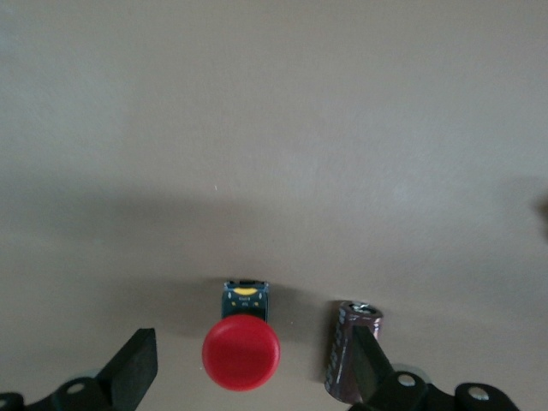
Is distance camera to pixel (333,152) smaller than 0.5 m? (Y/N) Y
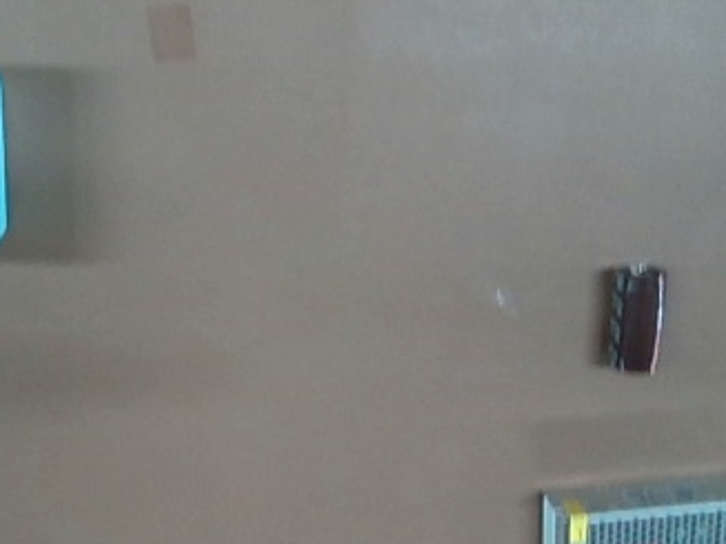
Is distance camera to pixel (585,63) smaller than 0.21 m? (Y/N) N
